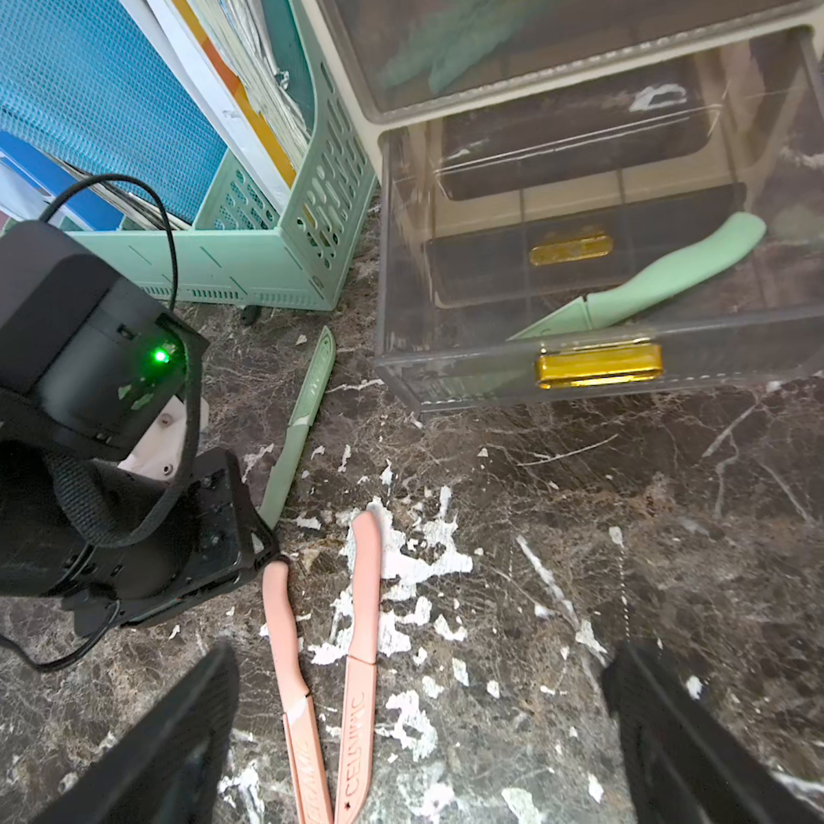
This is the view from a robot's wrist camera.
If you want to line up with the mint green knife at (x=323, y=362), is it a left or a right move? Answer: Left
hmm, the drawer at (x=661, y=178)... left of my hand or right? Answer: Right
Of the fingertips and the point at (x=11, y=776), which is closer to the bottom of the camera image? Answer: The point at (x=11, y=776)
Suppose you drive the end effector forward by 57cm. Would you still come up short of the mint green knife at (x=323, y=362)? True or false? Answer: False
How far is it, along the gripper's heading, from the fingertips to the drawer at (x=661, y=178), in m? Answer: Approximately 0.220m
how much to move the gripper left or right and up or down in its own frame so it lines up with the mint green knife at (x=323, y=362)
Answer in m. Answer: Left: 0.083m, then down: 0.047m
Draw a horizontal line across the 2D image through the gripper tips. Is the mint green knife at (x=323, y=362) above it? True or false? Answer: True
